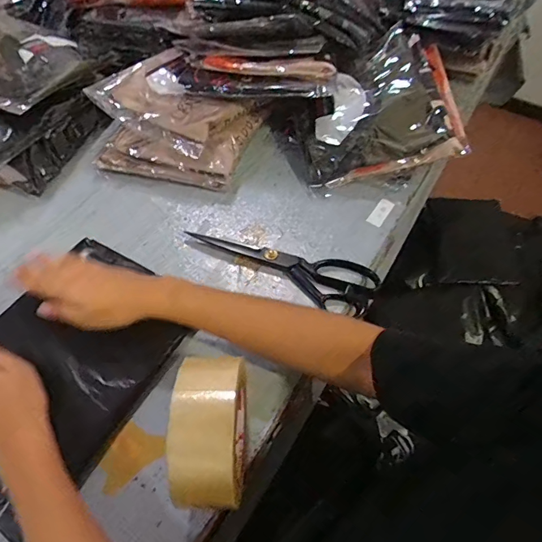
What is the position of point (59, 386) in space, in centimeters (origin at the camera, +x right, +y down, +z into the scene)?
(-21.0, 11.4, 42.9)

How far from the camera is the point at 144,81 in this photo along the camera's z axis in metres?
0.619

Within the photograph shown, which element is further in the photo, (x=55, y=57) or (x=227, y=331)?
(x=55, y=57)

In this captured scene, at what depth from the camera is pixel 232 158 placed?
61.4 centimetres

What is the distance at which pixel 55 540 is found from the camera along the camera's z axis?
0.298 m

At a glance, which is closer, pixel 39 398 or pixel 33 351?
pixel 39 398

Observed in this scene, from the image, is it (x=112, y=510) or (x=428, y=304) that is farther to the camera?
(x=428, y=304)

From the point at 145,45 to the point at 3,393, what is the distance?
1.943ft

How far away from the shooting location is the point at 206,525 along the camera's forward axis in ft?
1.238

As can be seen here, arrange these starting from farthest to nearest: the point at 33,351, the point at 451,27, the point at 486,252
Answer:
1. the point at 486,252
2. the point at 451,27
3. the point at 33,351

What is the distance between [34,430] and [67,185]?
0.378 metres

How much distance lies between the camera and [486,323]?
1.037 m

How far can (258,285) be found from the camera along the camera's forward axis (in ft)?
1.729

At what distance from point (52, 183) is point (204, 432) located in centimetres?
47.1

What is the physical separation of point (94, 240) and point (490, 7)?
25.28 inches

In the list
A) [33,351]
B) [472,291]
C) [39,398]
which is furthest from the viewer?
[472,291]

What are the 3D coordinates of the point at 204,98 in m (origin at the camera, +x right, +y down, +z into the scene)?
(-0.093, -0.243, 0.607)

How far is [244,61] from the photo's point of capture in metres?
0.612

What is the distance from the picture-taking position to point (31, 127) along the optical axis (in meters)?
0.592

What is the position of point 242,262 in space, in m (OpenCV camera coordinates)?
(-0.036, -0.011, 0.544)

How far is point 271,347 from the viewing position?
41.0cm

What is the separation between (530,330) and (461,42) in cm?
66.4

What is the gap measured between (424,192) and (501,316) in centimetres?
54.1
